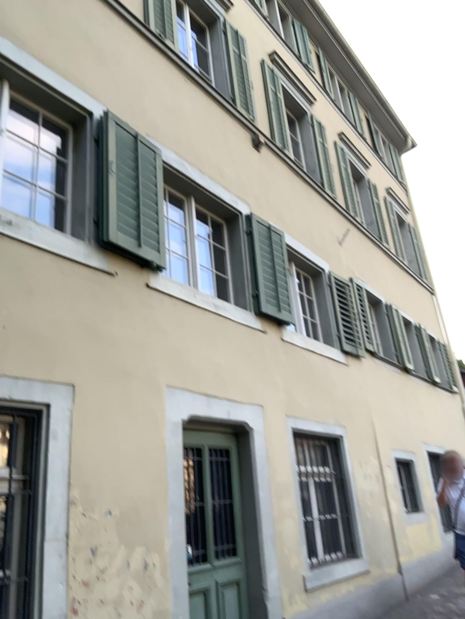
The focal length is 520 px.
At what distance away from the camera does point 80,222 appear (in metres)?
4.02

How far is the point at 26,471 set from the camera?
3.15 meters

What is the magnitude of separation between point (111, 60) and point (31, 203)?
67.9 inches

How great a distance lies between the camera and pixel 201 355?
15.1 ft

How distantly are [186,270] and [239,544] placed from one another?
249 centimetres

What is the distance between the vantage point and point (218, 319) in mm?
4973

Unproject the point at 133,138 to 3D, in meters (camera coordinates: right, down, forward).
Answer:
(-0.87, -1.48, 4.53)

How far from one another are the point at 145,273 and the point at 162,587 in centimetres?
231

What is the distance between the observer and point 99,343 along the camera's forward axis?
12.1ft

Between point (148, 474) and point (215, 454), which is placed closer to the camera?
point (148, 474)

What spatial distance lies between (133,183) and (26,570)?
9.60ft

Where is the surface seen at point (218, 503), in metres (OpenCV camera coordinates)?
(-0.13, 1.70, 4.54)

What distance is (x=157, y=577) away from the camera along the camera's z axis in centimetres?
350

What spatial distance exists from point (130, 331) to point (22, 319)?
919 millimetres

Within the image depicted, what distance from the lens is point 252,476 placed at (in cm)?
481

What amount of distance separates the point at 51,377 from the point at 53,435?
36 cm

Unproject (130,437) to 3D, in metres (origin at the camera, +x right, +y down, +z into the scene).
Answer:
(-0.72, 0.91, 3.66)

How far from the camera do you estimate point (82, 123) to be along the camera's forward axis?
4484mm

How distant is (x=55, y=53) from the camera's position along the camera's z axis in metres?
4.28
